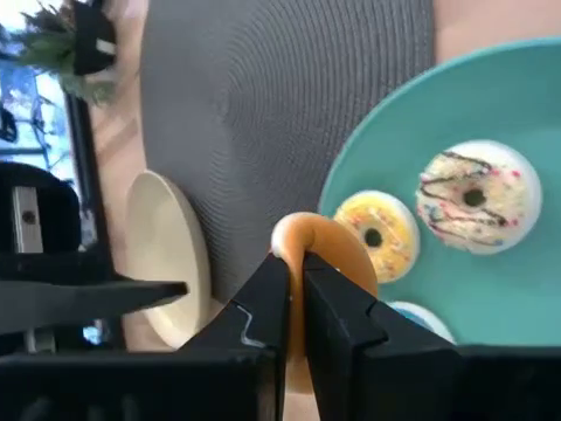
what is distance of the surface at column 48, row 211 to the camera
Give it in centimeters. Its depth is about 19 centimeters.
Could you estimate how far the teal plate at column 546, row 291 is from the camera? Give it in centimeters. Estimated at 16 centimeters.
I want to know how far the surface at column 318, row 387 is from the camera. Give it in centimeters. Approximately 9 centimeters.
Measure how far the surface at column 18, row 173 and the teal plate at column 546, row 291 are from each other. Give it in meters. Close to 0.24 meters.
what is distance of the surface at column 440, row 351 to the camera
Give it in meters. Depth: 0.04 meters.
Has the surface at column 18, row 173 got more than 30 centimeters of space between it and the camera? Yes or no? No
